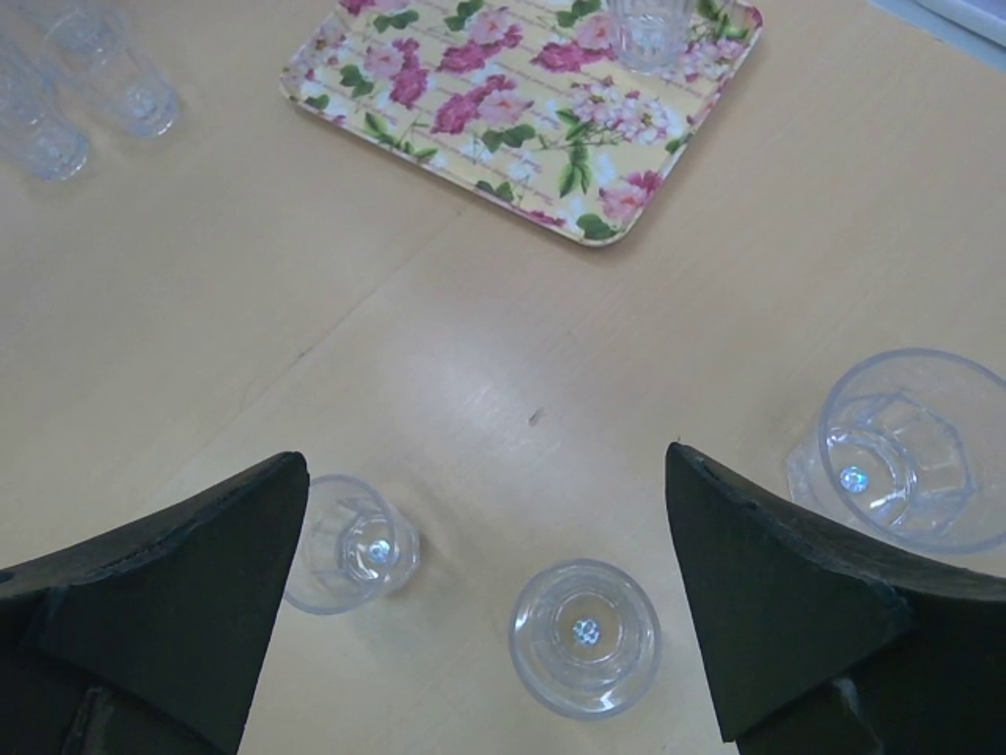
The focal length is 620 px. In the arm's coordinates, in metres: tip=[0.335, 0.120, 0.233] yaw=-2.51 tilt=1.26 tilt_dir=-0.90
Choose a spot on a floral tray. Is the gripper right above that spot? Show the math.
Floral tray: at (511, 101)
Going straight down, the gripper lands at: (550, 556)
Error right in the image ≈ -0.015 m
Error up in the image ≈ 0.307 m
Image right, in the arm's axes = (cos(yaw), sin(yaw)) = (cos(-2.51), sin(-2.51)) = (-0.807, -0.590)
Image up, in the arm's axes = (-sin(yaw), cos(yaw)) = (0.590, -0.807)
Move = error right × image right + error up × image up = -0.015 × (-0.807, -0.590) + 0.307 × (0.590, -0.807) = (0.193, -0.239) m
Target = tip + move = (0.335, 0.120) + (0.193, -0.239) = (0.528, -0.119) m
Length of the move = √(0.193² + (-0.239)²) = 0.307 m
Lined up (within 0.02 m)? 0.307 ≥ 0.02, so no
